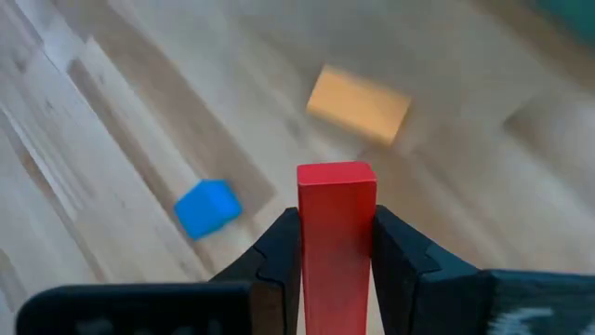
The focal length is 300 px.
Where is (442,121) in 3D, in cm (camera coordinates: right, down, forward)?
(9.2, -3.1, 19.5)

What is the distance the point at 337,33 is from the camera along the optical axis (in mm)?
214

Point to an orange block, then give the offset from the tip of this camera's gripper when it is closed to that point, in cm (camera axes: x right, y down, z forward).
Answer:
(359, 103), offset (2.6, -6.0, 8.4)

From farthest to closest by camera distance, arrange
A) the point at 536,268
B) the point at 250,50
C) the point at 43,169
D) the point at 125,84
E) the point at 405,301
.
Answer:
the point at 43,169 > the point at 125,84 > the point at 250,50 > the point at 536,268 > the point at 405,301

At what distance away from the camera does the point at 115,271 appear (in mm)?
268

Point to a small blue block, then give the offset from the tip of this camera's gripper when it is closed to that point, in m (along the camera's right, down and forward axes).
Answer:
[205,207], offset (-0.077, 0.008, 0.099)

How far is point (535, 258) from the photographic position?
0.180 metres

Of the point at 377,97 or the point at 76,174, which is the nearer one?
the point at 377,97

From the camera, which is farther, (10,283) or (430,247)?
(10,283)

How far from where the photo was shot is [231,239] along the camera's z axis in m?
0.236

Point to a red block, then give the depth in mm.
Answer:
(337, 232), 97 mm

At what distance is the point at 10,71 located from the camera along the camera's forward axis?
31.0cm

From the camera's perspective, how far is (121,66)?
0.268 meters

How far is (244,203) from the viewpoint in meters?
0.233

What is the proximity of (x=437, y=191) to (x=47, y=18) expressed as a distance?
39.0 centimetres

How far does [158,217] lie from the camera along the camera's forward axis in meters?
0.255

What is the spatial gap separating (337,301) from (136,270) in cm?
22.4

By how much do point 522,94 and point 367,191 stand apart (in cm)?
15.5

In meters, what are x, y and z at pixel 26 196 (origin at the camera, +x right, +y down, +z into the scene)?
(-0.279, 0.028, 0.301)

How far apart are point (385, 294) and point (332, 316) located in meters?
0.043
